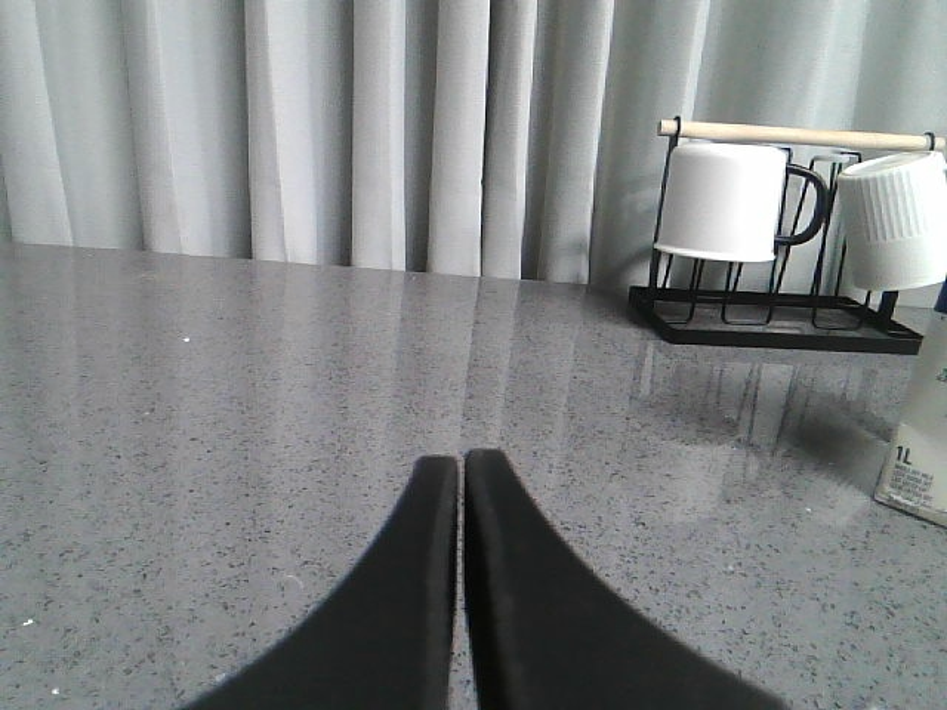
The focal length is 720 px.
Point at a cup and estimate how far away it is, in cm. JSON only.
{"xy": [721, 207], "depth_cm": 56.1}
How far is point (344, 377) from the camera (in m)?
0.491
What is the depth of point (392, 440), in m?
0.411
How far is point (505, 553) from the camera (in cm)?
8.4
